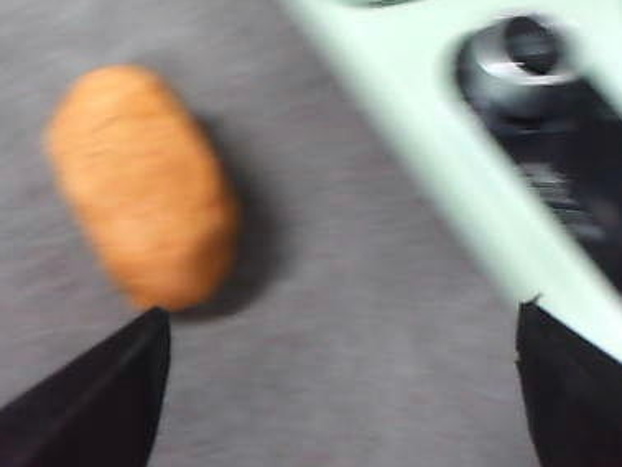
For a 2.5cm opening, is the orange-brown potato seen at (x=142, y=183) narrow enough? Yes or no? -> no
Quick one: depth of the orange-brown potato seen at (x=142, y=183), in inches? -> approximately 9.8in
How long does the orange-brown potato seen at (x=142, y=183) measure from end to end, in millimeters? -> approximately 94mm
